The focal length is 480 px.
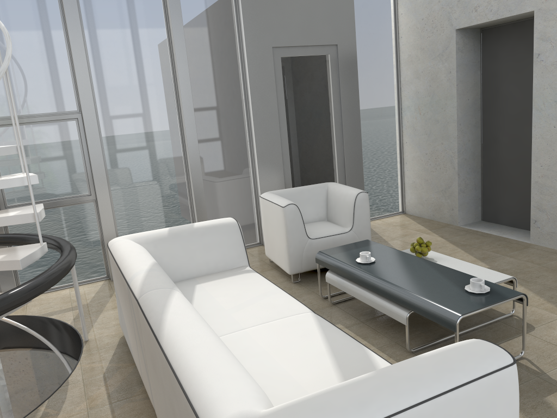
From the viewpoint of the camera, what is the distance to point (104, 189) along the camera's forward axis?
4.50 m

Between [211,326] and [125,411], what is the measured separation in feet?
2.08

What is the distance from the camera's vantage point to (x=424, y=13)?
210 inches

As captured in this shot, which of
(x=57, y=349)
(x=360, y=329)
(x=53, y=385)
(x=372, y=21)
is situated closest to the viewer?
(x=360, y=329)

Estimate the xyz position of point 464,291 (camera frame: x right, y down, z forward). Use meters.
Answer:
(1.04, 0.46, 2.71)

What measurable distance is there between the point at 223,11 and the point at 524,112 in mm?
3183

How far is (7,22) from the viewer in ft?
13.4

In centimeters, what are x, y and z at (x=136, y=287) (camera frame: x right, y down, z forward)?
(-70, 38, 238)

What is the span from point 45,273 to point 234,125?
2.78 metres

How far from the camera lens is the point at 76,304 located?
4.14 m

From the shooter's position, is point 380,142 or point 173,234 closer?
point 173,234

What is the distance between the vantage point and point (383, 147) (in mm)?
5948

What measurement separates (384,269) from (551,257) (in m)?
1.97

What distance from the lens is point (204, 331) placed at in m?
1.81

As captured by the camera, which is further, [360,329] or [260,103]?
[260,103]

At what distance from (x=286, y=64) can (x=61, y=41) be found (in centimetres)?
218

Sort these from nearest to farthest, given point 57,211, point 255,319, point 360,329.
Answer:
point 255,319 < point 360,329 < point 57,211

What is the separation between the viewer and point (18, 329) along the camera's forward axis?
13.3 feet

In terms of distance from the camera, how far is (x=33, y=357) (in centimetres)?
404

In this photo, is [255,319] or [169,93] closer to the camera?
[255,319]

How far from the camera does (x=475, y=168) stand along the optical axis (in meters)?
5.40

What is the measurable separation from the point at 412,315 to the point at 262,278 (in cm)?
107

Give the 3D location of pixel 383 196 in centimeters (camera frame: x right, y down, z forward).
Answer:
(132, -16, 606)
